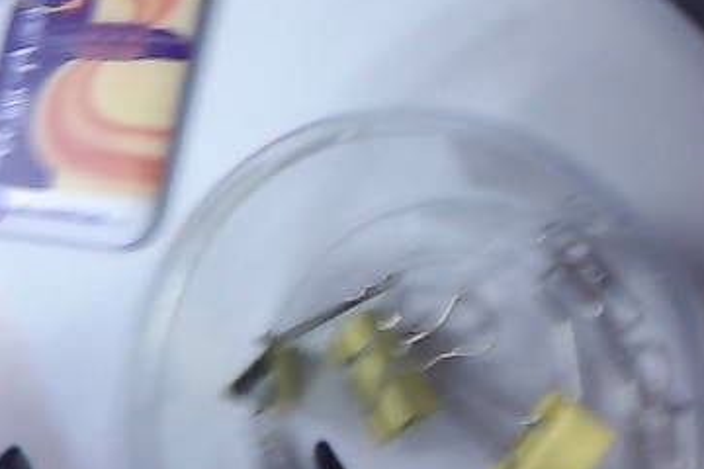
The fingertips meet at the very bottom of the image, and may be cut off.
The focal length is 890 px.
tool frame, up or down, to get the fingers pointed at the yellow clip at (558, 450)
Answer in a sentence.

For pointing at the yellow clip at (558, 450), the required vertical shift in the tool frame is down.

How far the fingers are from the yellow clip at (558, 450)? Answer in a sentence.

The yellow clip at (558, 450) is located 10.9 cm from the end effector's fingertips.

